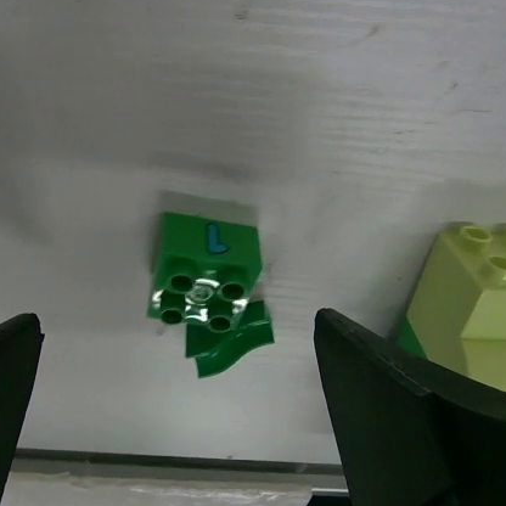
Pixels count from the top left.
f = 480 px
TCP to the green lego at (208, 262) along tool axis = 1.0 centimetres
gripper lateral delta to the green lego at (208, 262) = Right: 1.0 centimetres
